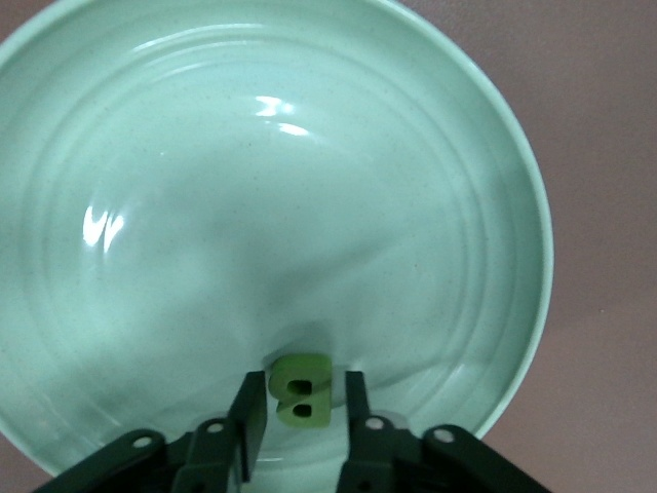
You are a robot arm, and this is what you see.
How far does the plate at <154, 154> sit from pixel <376, 107>?
Answer:
That's roughly 7.6 centimeters.
Quick one: depth of the plate at <154, 154>?
Answer:
Around 13.3 centimeters.
Q: distance between pixel <420, 459> and pixel <357, 186>?
Answer:
The distance is about 8.7 centimeters.
Find the depth of pixel <587, 16>.
Answer:
About 13.1 centimeters.
How far off is pixel <592, 124> from whoever took this picture?
Answer:
The camera is 14.2 centimeters from pixel <592, 124>.
What distance is pixel <317, 169> from the camera at?
Answer:
Roughly 13.8 centimeters.
How far is pixel <376, 107> from where the picture was taken?
Answer:
13.0 centimeters, roughly.
If I'm looking through this camera, how far away is pixel <420, 459>?
Answer:
Approximately 10.7 centimeters.
